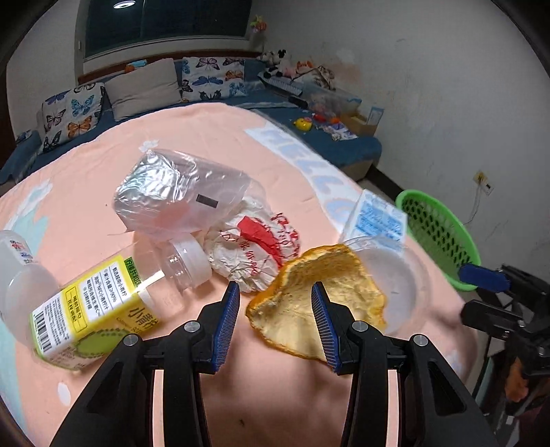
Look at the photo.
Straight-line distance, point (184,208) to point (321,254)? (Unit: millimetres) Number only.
89
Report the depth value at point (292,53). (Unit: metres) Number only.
1.602
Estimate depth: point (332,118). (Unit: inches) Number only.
54.5
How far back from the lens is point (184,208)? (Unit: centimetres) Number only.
12.4
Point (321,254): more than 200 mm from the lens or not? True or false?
false
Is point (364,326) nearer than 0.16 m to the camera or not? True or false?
true
